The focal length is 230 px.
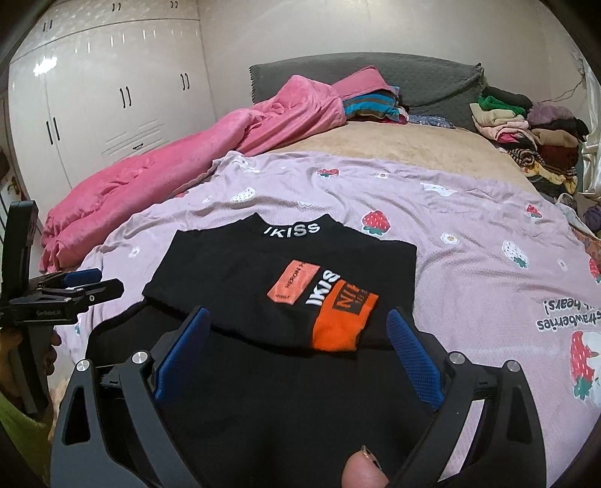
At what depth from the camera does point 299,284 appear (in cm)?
27.8

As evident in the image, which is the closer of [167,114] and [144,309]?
[144,309]

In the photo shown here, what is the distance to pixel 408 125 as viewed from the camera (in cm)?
125.5

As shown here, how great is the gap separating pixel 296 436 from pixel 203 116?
3.009 m

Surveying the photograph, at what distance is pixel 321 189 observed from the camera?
0.521 meters

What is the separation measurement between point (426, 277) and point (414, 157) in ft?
2.064

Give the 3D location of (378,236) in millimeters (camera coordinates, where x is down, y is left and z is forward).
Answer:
(-18, -131, 361)

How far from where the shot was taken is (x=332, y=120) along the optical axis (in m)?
1.198

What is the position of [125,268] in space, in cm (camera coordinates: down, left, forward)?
(4.5, 35.2, 37.2)

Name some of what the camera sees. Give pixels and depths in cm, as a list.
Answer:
- grey headboard (429,84): 126.8 cm
- orange cuff (340,315): 23.1 cm

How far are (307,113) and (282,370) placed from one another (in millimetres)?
1191

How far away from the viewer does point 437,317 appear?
0.745 feet

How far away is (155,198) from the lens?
1.886 feet

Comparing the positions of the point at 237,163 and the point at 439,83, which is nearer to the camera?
the point at 237,163

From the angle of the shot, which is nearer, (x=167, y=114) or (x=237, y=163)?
(x=237, y=163)

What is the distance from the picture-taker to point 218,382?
0.192m

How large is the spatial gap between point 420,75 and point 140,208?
203.6cm

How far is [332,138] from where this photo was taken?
1013 mm
